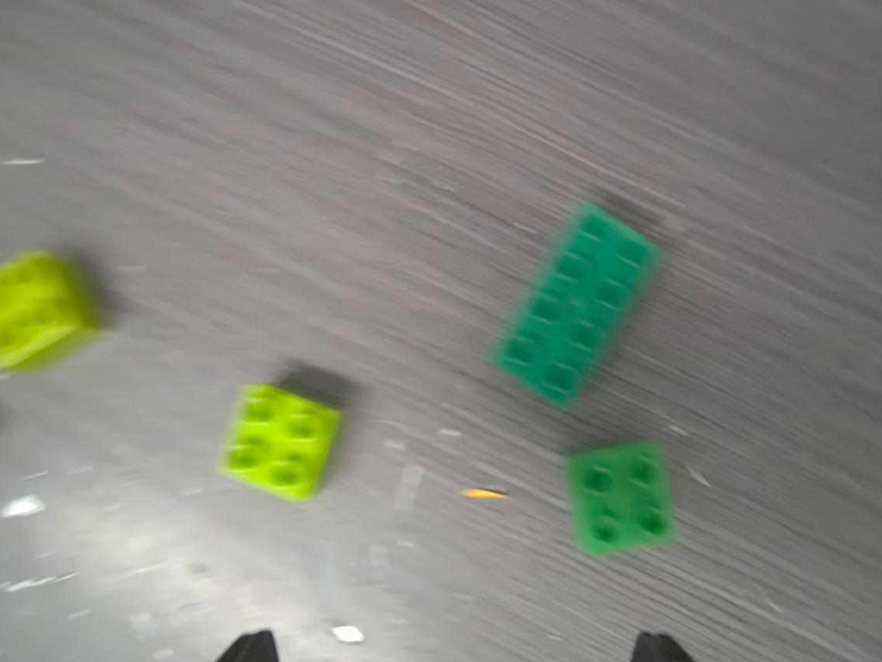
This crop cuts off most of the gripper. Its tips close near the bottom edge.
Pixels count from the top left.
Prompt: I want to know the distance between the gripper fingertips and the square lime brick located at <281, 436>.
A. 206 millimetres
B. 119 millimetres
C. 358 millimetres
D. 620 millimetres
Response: B

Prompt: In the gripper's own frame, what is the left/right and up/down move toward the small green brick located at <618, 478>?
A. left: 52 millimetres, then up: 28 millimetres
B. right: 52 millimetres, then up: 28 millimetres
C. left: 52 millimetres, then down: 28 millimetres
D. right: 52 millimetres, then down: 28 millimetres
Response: D

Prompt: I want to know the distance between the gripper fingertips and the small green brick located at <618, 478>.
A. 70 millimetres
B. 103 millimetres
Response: B

